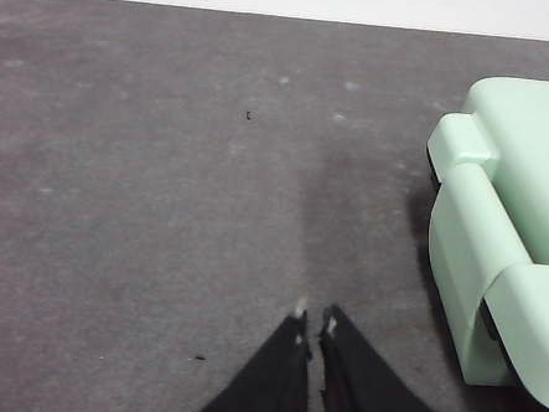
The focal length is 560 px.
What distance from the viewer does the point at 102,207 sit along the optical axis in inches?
13.45

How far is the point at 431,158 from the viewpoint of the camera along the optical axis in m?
0.303

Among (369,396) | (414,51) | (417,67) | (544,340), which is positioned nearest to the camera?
(369,396)

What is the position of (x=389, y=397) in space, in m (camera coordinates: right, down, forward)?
(0.017, 0.028, 0.082)

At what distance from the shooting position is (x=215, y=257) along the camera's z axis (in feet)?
1.025

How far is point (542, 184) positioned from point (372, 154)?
0.621 ft

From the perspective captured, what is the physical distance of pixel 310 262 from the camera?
314 mm

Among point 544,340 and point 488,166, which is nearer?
point 544,340

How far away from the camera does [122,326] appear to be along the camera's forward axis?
0.884ft

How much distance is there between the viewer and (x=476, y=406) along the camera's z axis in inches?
9.60

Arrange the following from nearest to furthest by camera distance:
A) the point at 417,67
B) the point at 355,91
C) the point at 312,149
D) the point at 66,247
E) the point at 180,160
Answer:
the point at 66,247 < the point at 180,160 < the point at 312,149 < the point at 355,91 < the point at 417,67

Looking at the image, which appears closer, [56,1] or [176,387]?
[176,387]

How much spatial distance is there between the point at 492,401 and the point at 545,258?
0.245 feet

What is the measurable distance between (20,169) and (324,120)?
22.4 centimetres

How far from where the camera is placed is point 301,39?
619 mm

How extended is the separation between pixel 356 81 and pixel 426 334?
0.315m

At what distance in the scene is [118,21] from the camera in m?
0.618

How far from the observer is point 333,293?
295 mm

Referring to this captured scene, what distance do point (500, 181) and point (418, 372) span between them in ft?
0.320

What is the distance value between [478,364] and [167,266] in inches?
6.39

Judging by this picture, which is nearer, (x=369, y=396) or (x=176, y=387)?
(x=369, y=396)

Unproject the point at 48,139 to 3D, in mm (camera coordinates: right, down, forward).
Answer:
(-155, -46, 402)

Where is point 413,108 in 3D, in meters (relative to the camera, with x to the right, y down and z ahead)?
(0.123, -0.087, 0.491)
